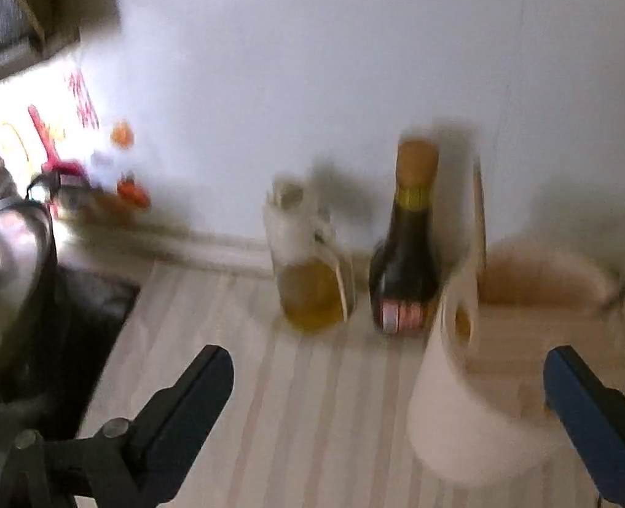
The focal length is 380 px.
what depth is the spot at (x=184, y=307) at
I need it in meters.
I'd say 0.466 m.
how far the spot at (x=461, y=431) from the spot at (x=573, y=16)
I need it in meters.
Estimated: 0.293 m.
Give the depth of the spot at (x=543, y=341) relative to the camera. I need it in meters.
The camera is 0.192 m from the spot at (x=543, y=341).
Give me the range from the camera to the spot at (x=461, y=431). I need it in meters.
Somewhere near 0.203 m.
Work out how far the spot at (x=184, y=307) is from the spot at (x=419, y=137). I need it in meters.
Somewhere around 0.349 m.
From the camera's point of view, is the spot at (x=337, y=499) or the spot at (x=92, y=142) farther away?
The spot at (x=92, y=142) sits farther back.
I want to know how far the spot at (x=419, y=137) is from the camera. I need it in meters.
That's 0.298 m.
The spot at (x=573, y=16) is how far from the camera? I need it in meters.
It's roughly 0.175 m from the lens.
